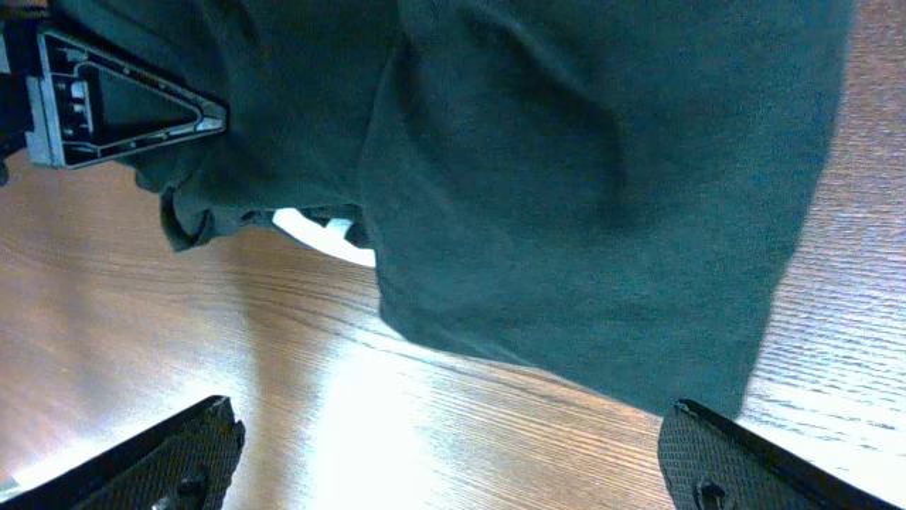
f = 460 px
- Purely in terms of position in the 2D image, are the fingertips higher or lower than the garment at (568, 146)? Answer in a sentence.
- The fingertips are lower in the 2D image.
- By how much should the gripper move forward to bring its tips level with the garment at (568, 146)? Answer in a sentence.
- The garment at (568, 146) lies ahead of the gripper tips, along the gripper axis, by 0.115 meters.
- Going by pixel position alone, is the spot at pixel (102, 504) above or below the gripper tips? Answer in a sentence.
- In the image, the spot at pixel (102, 504) is below the gripper tips.
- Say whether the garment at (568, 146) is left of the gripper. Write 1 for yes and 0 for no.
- 0
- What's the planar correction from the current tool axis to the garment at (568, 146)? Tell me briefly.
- Move 0.048 meters right and 0.033 meters up.
